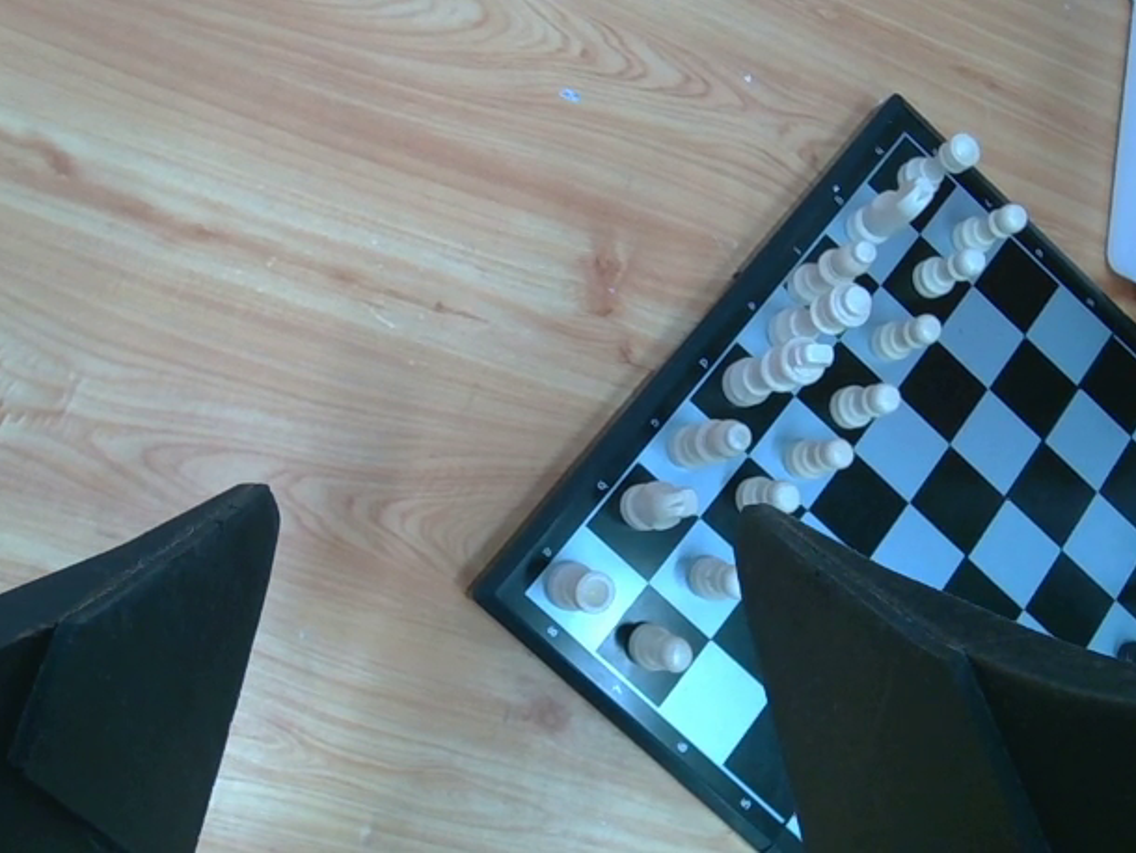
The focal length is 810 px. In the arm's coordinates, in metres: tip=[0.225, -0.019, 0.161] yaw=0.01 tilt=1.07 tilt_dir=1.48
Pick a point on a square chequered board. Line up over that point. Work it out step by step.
Square chequered board: pixel (1021, 488)
Where the gripper would land: (430, 540)
Gap right in the picture ≈ 0.239 m
Gap up in the picture ≈ 0.028 m
Picture right, in the arm's axes = (cos(yaw), sin(yaw)) = (cos(0.01), sin(0.01)) = (1.000, 0.010)
Picture up, in the arm's axes = (-sin(yaw), cos(yaw)) = (-0.010, 1.000)
Move = gap right × picture right + gap up × picture up = 0.239 × (1.000, 0.010) + 0.028 × (-0.010, 1.000) = (0.239, 0.030) m
Goal = tip + move = (0.225, -0.019) + (0.239, 0.030) = (0.464, 0.011) m
Distance to move = √(0.239² + 0.030²) = 0.241 m
Lined up before moving (within 0.02 m)? 0.241 ≥ 0.02, so no
